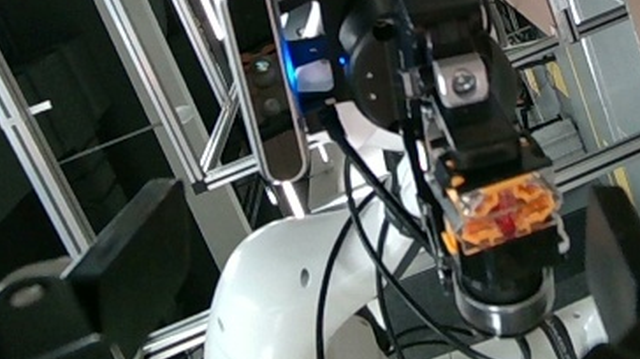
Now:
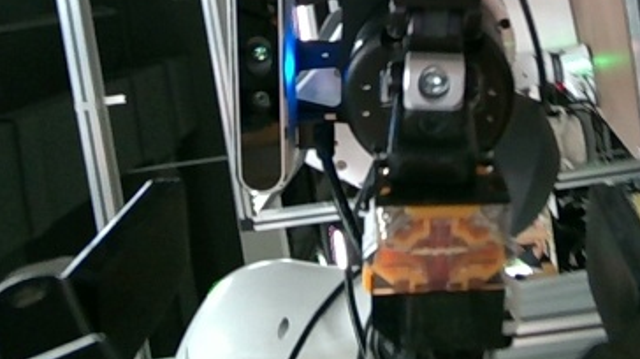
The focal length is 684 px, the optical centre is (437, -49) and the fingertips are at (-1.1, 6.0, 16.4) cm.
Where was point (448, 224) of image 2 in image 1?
[510, 191]
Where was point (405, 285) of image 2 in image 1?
[486, 242]
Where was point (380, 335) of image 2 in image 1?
[468, 278]
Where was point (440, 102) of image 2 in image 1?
[472, 96]
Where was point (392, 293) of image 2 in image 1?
[479, 250]
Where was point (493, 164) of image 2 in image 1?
[524, 135]
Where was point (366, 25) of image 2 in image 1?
[349, 19]
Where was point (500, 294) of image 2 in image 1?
[554, 228]
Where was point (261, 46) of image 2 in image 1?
[261, 60]
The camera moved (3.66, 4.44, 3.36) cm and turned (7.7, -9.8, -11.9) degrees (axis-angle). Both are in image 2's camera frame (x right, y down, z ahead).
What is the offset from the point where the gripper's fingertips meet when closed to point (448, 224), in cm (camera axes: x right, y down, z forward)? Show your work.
In image 1: (510, 191)
Lens distortion: small
With the camera's turn undone = (510, 191) rotated by (-7.7, 9.8, 11.9) degrees = (573, 332)
Parallax in x = 573 - 448 = 125 px
Pixels from centre = 573 - 437 = 136 px
Depth = (focal length * move right - pixels from centre * move ahead) / parallax = (684 * 3.66 - 136 * 3.36) / 125 = (2503.44 - 456.96) / 125 = 2046.48 / 125 = 16.4 cm
Right of the camera = (x - centre x) * depth / focal length = (448 - 437) * 16.4 / 684 = 0.3 cm
Down from the camera = (y - centre y) * depth / focal length = (224 - (-49)) * 16.4 / 684 = 6.5 cm
Offset = (right, down, depth) - fingertips = (0.3, 6.5, 16.4) - (-1.1, 6.0, 16.4) = (1.4, 0.5, 0.0) cm
Between the fingers? yes
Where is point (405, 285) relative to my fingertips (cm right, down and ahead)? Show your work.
In image 1: (486, 242)
Lens distortion: small
With the camera's turn undone = (486, 242) rotated by (-7.7, 9.8, 11.9) degrees = (536, 382)
Parallax in x = 536 - 405 = 131 px
Pixels from centre = 536 - 437 = 99 px
Depth = (focal length * move right - pixels from centre * move ahead) / parallax = (684 * 3.66 - 99 * 3.36) / 131 = (2503.44 - 332.64) / 131 = 2170.8 / 131 = 16.6 cm
Right of the camera = (x - centre x) * depth / focal length = (405 - 437) * 16.6 / 684 = -0.8 cm
Down from the camera = (y - centre y) * depth / focal length = (285 - (-49)) * 16.6 / 684 = 8.1 cm
Offset = (right, down, depth) - fingertips = (-0.8, 8.1, 16.6) - (-1.1, 6.0, 16.4) = (0.3, 2.1, 0.2) cm
Between the fingers? no
